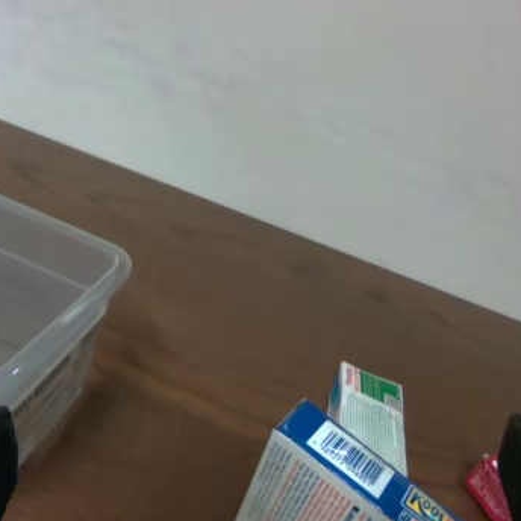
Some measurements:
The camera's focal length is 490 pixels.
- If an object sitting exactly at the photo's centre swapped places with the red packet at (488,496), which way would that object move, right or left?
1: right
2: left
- 1
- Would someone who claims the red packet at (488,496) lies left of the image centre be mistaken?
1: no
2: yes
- 2
